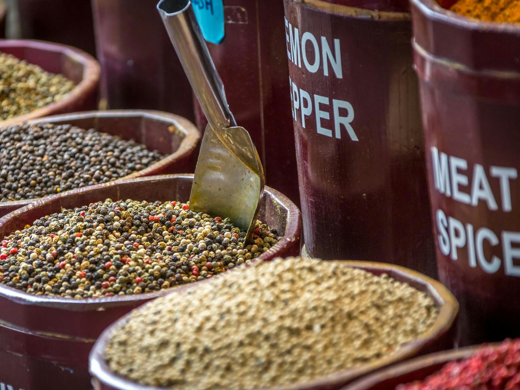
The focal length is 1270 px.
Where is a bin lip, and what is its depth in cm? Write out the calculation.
Location: (295, 388)
Edges: (107, 386), (456, 311)
Size in pixels = sqrt((456 - 107)^2 + (386 - 311)^2) = 357 px
Real size: about 23.5 cm
Depth = focal length * real size / size in pixels = 1270 * 23.5 / 357 = 83.6 cm
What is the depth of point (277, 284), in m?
0.90
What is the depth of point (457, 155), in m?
0.88
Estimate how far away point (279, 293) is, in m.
0.88
